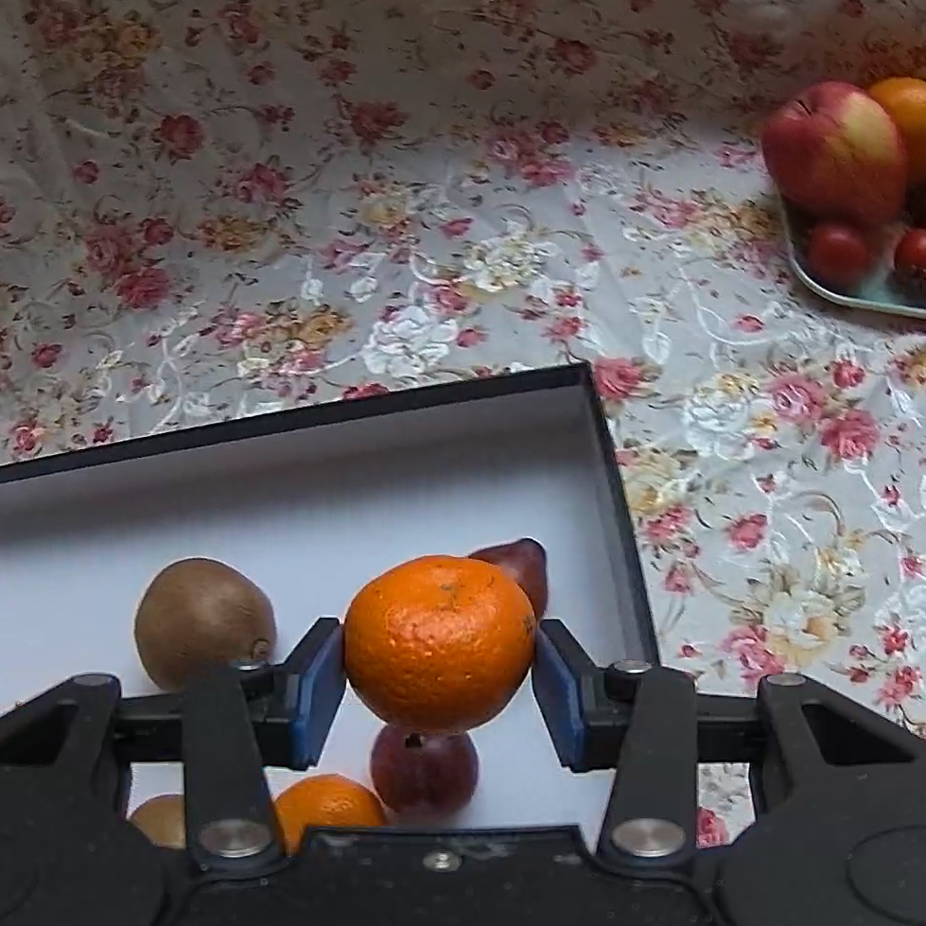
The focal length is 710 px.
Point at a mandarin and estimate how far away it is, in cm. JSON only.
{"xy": [439, 634], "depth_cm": 12.1}
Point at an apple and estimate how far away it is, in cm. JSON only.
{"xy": [833, 151], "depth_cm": 26.6}
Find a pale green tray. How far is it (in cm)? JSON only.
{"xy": [876, 296], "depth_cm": 29.4}
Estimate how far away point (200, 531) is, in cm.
28.6
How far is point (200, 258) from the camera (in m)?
0.365
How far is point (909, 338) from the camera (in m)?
0.282
